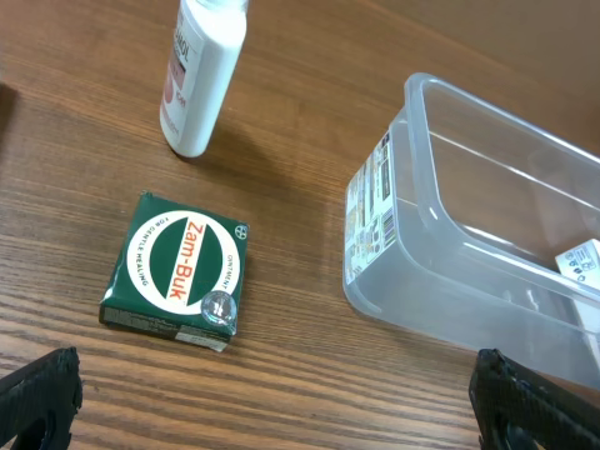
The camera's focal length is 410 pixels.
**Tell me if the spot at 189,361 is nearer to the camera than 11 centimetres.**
No

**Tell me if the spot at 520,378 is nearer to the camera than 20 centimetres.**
Yes

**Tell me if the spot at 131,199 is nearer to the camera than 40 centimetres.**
Yes

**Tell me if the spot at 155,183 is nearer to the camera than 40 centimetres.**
Yes

